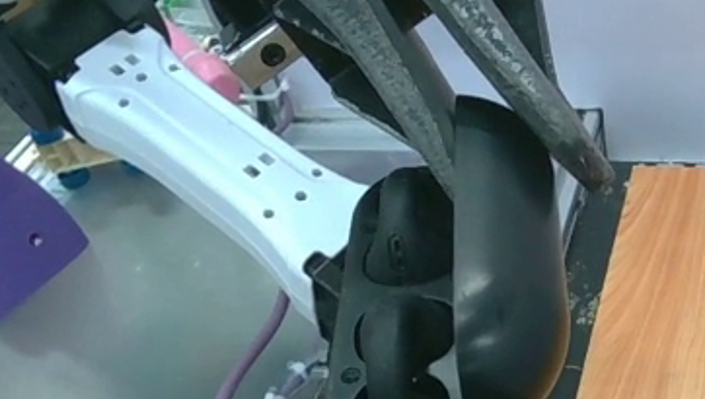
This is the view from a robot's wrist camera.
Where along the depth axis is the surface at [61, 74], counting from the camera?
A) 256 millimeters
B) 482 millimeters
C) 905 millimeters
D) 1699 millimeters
B
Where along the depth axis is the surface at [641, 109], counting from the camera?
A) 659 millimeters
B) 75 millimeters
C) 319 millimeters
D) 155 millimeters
A
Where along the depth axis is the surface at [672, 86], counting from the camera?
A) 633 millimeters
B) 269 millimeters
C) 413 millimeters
A
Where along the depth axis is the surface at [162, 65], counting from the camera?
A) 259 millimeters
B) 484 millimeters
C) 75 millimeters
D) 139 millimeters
B
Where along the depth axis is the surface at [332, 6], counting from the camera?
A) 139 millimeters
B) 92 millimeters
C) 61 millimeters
A
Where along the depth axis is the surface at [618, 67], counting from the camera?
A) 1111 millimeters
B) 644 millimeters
B
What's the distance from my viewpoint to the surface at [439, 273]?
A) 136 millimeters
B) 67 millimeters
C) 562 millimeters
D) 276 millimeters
A
